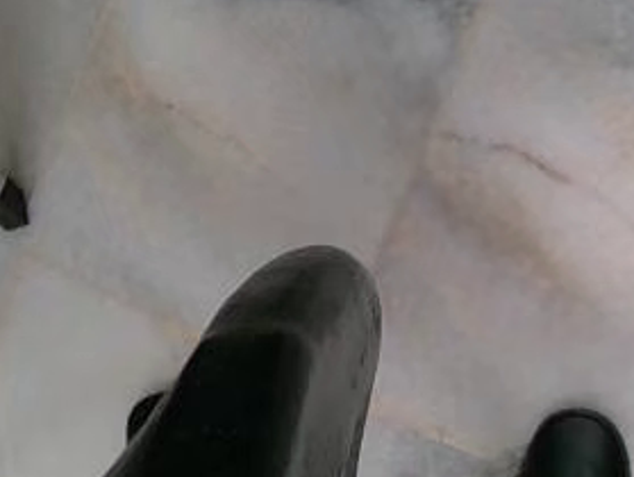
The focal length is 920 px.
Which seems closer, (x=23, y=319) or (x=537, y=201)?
(x=537, y=201)

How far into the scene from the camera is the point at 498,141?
2.028 ft

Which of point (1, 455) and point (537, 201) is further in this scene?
point (1, 455)

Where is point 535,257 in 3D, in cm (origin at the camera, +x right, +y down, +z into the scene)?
(15.0, 1.3, 60.9)

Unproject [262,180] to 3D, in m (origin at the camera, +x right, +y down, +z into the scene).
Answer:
(-0.035, -0.041, 0.670)

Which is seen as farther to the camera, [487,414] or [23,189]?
[23,189]

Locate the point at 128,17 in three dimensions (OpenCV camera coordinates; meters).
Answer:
(-0.134, -0.162, 0.704)

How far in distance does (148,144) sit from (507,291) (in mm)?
284

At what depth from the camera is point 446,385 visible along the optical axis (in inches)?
24.65

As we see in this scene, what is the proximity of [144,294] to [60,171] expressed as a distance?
0.113 meters

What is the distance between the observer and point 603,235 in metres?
0.595

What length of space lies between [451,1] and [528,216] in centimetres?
15.8

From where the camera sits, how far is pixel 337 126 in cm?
65.4

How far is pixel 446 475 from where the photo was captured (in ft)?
2.050

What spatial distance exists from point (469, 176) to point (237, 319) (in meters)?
0.558

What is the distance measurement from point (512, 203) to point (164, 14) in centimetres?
29.0

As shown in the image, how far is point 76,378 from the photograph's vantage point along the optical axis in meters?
0.711

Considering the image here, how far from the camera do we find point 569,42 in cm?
60.4

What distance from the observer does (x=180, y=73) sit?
0.691m

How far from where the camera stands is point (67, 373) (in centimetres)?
71.3

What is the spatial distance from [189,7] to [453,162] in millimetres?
225
